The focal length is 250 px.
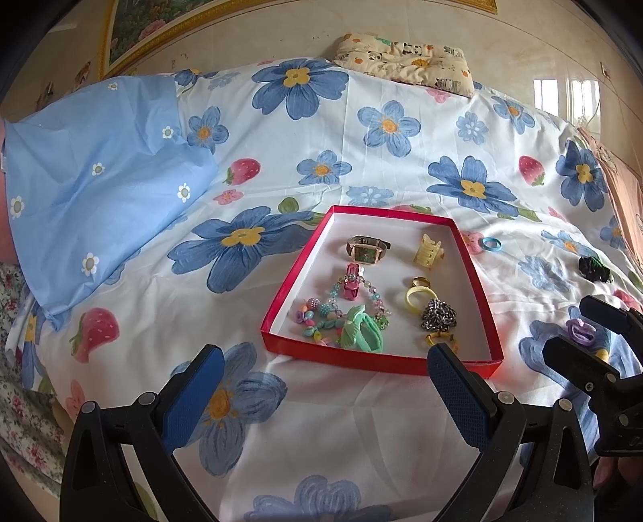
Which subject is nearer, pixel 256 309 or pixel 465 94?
pixel 256 309

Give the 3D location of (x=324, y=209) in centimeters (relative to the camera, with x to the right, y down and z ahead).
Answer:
(-0.4, -14.3, 52.8)

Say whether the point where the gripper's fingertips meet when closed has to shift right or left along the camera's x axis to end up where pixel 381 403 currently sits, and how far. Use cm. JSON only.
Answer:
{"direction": "right", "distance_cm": 4.3}

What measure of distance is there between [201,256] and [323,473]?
0.381 meters

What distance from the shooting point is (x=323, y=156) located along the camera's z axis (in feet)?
2.083

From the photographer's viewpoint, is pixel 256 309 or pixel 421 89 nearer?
pixel 256 309

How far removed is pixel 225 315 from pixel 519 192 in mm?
823

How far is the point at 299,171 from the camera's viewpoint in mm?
641

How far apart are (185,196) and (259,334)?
0.505 meters

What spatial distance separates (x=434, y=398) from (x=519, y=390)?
0.082 m

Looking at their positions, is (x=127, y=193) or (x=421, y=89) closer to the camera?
(x=127, y=193)

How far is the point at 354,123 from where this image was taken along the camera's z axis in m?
0.583

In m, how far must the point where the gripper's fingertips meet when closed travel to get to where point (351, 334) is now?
0.083

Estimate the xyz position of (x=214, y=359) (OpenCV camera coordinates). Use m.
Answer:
(-0.047, 0.036, 0.093)

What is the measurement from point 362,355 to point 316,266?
16.3cm

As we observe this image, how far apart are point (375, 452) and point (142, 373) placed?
0.836 feet

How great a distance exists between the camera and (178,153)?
1.920 ft

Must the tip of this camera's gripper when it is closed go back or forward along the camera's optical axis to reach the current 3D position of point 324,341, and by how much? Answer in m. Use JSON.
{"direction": "forward", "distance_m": 0.090}

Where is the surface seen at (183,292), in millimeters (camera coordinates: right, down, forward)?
(-212, 26, 324)

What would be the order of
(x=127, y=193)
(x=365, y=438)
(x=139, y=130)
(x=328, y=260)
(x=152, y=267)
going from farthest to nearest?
(x=139, y=130), (x=127, y=193), (x=152, y=267), (x=328, y=260), (x=365, y=438)

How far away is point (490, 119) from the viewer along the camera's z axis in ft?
1.761

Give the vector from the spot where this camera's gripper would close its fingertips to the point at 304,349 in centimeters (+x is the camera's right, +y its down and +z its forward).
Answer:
(-1.8, 2.8, 7.0)

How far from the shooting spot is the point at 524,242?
1.200 ft

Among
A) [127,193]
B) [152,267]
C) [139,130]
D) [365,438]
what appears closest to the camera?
[365,438]

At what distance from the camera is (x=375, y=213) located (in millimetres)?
413

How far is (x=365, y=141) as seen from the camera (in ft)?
1.979

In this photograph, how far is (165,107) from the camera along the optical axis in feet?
1.838
